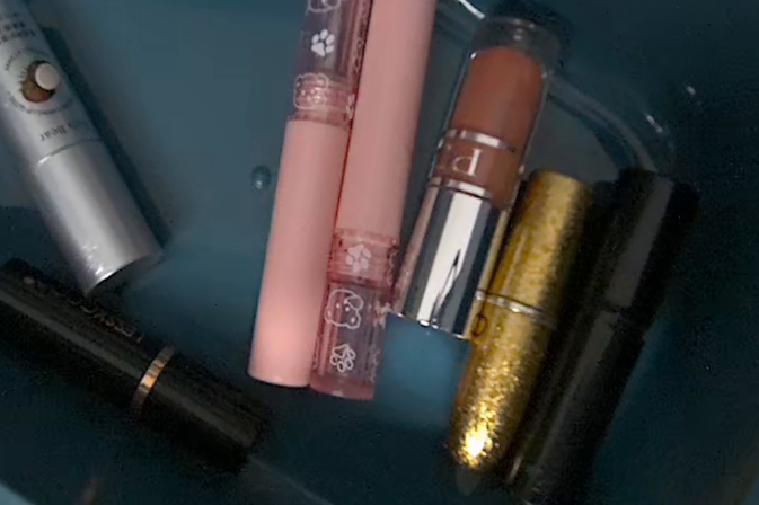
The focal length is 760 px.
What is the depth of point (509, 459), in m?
0.19
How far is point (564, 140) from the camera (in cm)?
20.7
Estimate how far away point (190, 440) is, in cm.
19.5
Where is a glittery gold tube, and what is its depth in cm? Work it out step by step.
Pixel: (520, 303)
Edges: (464, 467), (563, 175)
Size in pixels = √((563 − 464)² + (467 − 175)²) = 308 px
Real size ≈ 7.4 cm
Depth = focal length × real size / size in pixels = 760 × 7.4 / 308 = 18.3 cm
